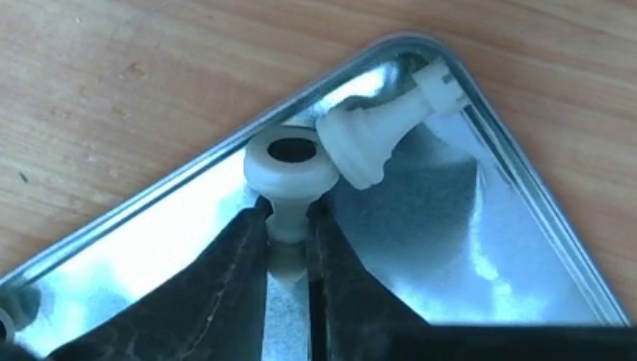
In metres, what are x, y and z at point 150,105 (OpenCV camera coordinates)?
(-0.037, -0.016, 0.145)

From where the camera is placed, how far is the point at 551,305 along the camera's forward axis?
158 mm

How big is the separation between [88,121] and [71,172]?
0.01m

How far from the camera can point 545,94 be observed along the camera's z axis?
0.453 ft

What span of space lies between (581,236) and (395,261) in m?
0.04

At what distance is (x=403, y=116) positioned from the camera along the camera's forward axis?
0.439 ft

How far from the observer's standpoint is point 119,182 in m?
0.15

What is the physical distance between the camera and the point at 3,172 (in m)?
0.16

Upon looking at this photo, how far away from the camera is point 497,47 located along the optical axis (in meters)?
0.13

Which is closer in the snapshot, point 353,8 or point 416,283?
point 353,8

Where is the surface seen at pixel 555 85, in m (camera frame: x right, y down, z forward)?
(0.049, -0.020, 0.137)

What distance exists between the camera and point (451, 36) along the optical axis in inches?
5.28

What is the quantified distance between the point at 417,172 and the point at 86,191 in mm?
76

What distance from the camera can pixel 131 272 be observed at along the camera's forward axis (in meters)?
0.17

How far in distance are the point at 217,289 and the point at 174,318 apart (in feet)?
0.04

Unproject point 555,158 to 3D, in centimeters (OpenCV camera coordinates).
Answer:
(5.1, -0.5, 14.4)

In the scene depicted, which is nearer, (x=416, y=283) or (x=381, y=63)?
(x=381, y=63)

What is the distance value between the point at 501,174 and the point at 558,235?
2.0cm

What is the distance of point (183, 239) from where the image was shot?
16.0cm
